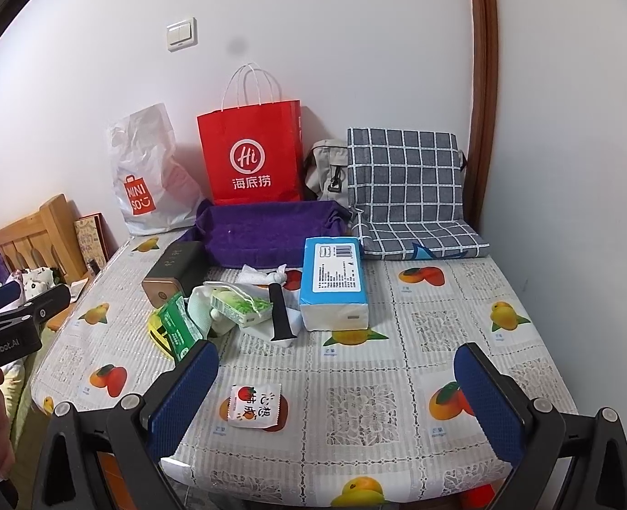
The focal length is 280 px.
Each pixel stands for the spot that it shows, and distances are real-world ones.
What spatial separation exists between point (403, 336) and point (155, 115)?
0.659m

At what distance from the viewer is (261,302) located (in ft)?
1.204

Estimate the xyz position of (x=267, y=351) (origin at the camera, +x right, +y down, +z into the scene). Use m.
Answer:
(-0.063, 0.129, 0.358)

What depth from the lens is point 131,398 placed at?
6.5 centimetres

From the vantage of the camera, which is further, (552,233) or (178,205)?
(178,205)

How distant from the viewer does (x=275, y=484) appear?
21.5 centimetres

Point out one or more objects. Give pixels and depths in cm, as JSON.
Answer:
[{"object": "blue tissue pack", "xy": [333, 282], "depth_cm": 38.2}, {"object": "purple fabric bin", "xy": [269, 233], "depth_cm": 61.8}, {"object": "small snack sachet", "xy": [254, 405], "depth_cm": 29.2}, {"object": "green wipes pack", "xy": [177, 328], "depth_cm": 35.8}, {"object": "black strap", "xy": [280, 313], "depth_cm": 38.0}, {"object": "light-green tissue pack", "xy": [240, 307], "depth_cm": 33.6}]

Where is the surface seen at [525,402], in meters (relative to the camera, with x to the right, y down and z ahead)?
(0.061, 0.043, 0.056)

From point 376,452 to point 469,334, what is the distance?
21.6 centimetres

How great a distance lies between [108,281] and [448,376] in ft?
2.242

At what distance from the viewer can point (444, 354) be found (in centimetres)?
32.8

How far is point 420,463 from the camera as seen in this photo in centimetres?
21.6

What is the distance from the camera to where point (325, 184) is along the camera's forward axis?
0.660 m

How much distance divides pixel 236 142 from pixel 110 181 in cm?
56.3

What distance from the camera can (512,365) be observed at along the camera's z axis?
0.952ft

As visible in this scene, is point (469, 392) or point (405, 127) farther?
point (405, 127)

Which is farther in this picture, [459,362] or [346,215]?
[346,215]

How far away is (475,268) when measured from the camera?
0.468 m
